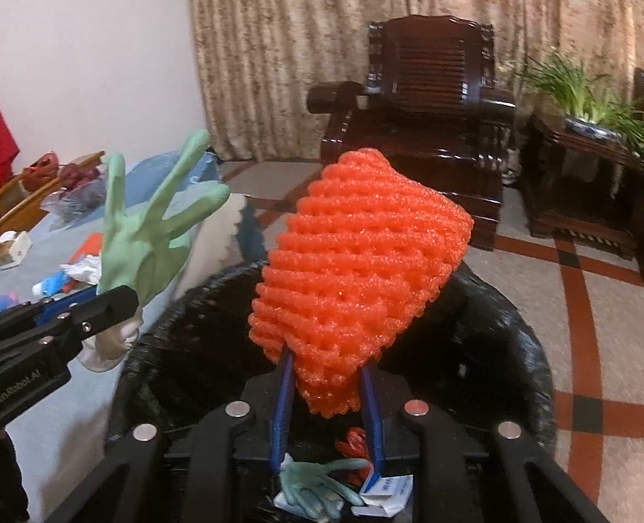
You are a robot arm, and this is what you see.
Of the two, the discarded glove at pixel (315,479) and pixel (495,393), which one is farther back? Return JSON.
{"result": "discarded glove at pixel (315,479)"}
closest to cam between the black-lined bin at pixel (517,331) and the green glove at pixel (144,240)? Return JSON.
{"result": "green glove"}
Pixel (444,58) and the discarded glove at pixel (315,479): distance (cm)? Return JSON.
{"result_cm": 182.2}
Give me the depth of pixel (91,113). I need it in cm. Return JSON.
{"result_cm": 145.4}
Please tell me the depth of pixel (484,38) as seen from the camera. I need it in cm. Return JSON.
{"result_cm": 111.2}
